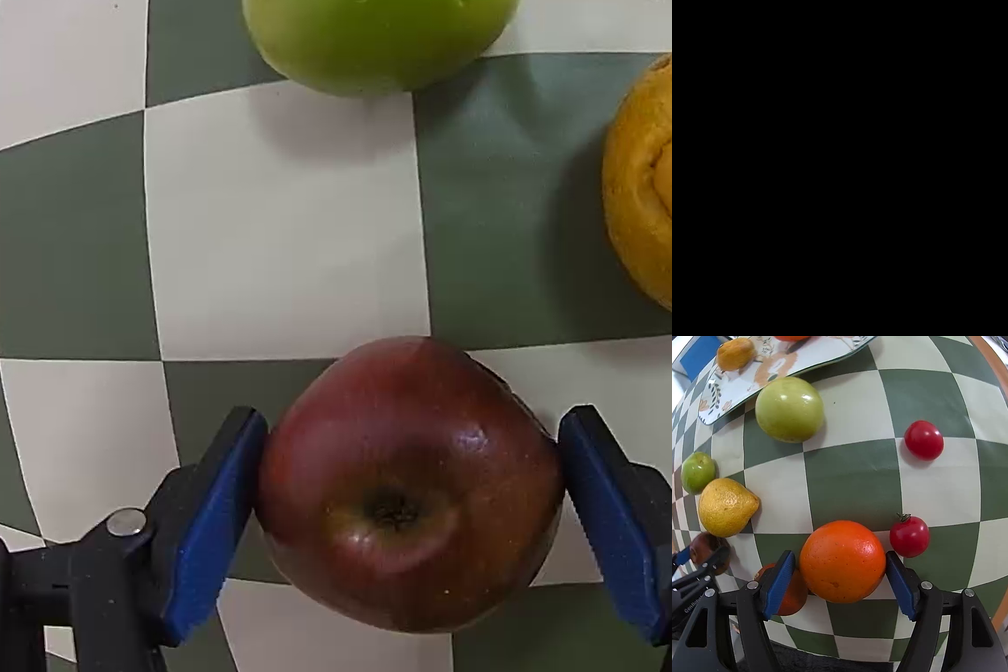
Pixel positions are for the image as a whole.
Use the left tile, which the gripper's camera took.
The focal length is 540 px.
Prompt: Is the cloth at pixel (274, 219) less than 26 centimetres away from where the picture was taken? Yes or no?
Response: Yes.

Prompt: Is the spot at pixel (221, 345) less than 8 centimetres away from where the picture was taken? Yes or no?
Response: No.

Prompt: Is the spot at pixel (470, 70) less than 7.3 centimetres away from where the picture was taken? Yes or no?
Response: No.

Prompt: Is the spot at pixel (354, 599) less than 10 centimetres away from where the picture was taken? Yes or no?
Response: Yes.

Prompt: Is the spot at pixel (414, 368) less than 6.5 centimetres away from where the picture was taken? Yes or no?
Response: No.

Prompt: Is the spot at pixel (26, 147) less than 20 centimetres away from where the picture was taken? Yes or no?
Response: Yes.

